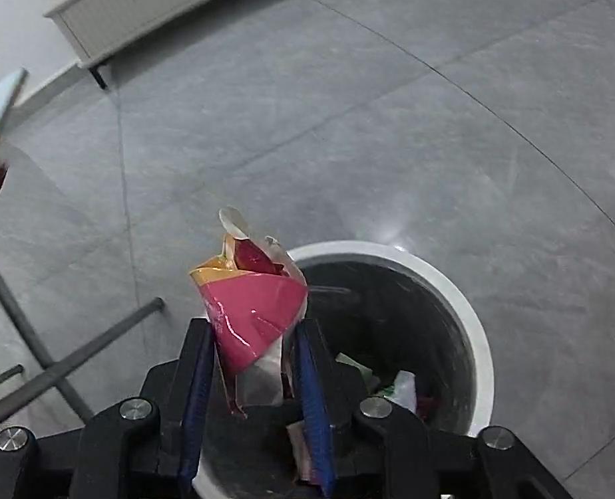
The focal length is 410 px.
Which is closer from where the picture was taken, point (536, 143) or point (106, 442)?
point (106, 442)

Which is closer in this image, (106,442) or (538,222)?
(106,442)

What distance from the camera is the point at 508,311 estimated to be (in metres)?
0.553

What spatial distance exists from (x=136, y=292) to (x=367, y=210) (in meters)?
0.473

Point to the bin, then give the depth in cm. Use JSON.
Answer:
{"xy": [459, 311], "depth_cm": 30.1}

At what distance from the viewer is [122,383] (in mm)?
656

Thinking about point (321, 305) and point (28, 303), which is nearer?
point (321, 305)

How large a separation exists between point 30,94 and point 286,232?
161.3cm

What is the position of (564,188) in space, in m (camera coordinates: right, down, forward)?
(0.468, -0.101, 0.628)

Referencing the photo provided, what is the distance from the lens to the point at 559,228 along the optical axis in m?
0.594

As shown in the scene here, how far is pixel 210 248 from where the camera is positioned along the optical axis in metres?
0.773

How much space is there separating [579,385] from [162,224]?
0.840 metres

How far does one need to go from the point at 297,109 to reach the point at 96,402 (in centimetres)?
77.6

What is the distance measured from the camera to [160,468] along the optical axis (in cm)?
6.6

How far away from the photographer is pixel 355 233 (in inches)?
27.73

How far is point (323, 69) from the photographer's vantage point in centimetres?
101.1

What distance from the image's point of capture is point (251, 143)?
0.917 m

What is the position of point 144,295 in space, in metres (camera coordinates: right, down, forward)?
(-0.315, 0.093, 0.754)
